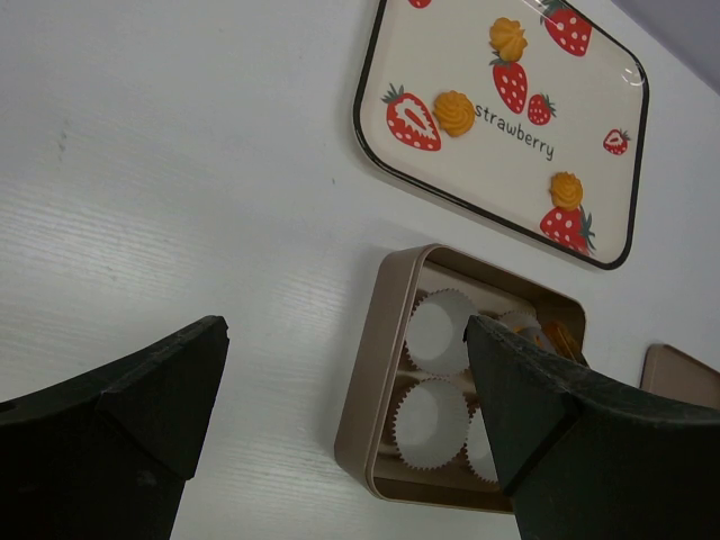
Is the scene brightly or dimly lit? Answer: The scene is rather dimly lit, with muted, greyish light.
Distance of the spot at x=178, y=501 from the lens, in inches? Answer: 4.4
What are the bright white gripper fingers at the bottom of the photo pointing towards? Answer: The gripper fingers are black, not white.
For this photo, is the spot at x=89, y=259 or the spot at x=456, y=438 closer to the camera? Answer: spot at x=89, y=259
Note to self: check how much farther the tray at x=450, y=169 is from the camera than the spot at x=233, y=153. Report lengths in inches. Answer: 3.2
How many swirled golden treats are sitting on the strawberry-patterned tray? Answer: There are three swirled golden treats on the tray.
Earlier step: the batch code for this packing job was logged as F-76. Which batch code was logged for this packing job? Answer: The logged batch code was F-76.
